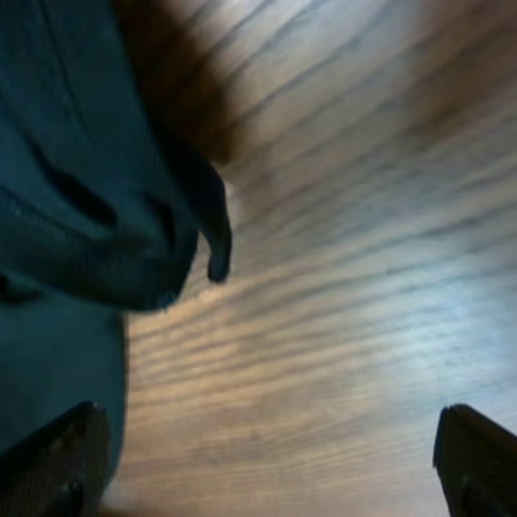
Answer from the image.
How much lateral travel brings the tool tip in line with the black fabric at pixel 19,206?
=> left 2.7 inches
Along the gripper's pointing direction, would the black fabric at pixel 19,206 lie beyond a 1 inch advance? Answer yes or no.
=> yes
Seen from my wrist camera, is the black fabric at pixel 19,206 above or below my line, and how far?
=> up 1.2 inches
